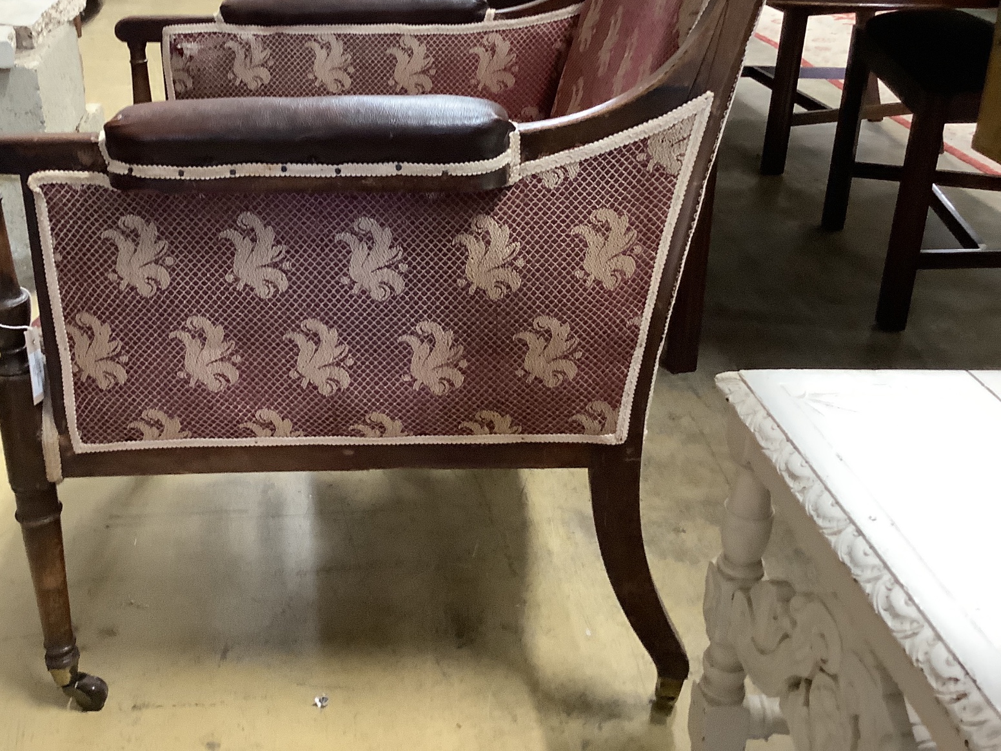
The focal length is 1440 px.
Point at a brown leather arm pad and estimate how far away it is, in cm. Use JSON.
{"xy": [307, 130], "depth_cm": 122.0}
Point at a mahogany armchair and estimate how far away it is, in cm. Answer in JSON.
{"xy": [407, 212], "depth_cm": 129.7}
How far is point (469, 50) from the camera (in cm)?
176.2
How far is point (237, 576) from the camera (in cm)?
171.9
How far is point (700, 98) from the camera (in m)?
1.28
